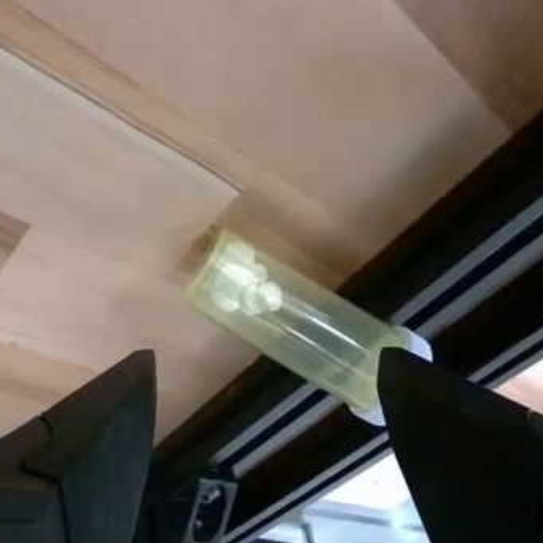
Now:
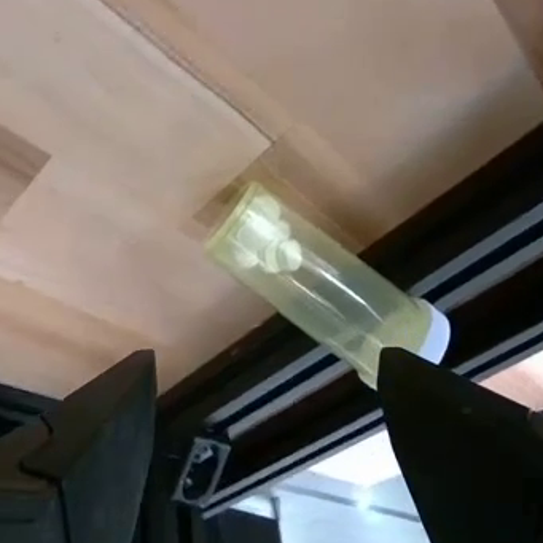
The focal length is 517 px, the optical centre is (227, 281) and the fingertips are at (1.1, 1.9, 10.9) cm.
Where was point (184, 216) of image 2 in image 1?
[166, 267]
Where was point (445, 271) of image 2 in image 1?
[422, 298]
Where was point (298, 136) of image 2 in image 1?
[265, 182]
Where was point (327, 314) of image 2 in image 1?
[310, 351]
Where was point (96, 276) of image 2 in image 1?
[86, 331]
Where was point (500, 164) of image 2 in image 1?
[464, 190]
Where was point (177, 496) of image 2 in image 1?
[187, 539]
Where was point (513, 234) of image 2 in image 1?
[483, 258]
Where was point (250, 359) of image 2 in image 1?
[246, 397]
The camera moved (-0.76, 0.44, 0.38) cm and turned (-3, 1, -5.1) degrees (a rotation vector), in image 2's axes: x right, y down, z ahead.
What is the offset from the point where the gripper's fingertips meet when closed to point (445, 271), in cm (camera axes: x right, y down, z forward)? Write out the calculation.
In image 1: (422, 298)
Lens distortion: small
Without the rotation = (422, 298) rotated by (3, -1, 5.1) degrees = (410, 288)
Parallax in x = 410 - 445 = -35 px
Pixels from centre = 410 - 227 = 183 px
Depth = (focal length * move right - pixels from centre * move ahead) / parallax = (517 * (-0.76) - 183 * 0.38) / (-35) = (-392.92 - 69.54) / (-35) = -462.46 / (-35) = 13.2 cm
Right of the camera = (x - centre x) * depth / focal length = (445 - 227) * 13.2 / 517 = 5.6 cm
Down from the camera = (y - centre y) * depth / focal length = (271 - 281) * 13.2 / 517 = -0.3 cm
Offset = (right, down, depth) - fingertips = (5.6, -0.3, 13.2) - (1.1, 1.9, 10.9) = (4.5, -2.2, 2.3) cm
Between the fingers? no
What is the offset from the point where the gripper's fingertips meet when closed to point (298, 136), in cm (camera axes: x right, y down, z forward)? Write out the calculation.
In image 1: (265, 182)
Lens distortion: small
Without the rotation = (265, 182) rotated by (3, -1, 5.1) degrees = (266, 157)
Parallax in x = 266 - 298 = -32 px
Pixels from centre = 266 - 227 = 39 px
Depth = (focal length * move right - pixels from centre * move ahead) / parallax = (517 * (-0.76) - 39 * 0.38) / (-32) = (-392.92 - 14.82) / (-32) = -407.74 / (-32) = 12.7 cm
Right of the camera = (x - centre x) * depth / focal length = (298 - 227) * 12.7 / 517 = 1.7 cm
Down from the camera = (y - centre y) * depth / focal length = (136 - 281) * 12.7 / 517 = -3.6 cm
Offset = (right, down, depth) - fingertips = (1.7, -3.6, 12.7) - (1.1, 1.9, 10.9) = (0.6, -5.5, 1.8) cm
Between the fingers? no
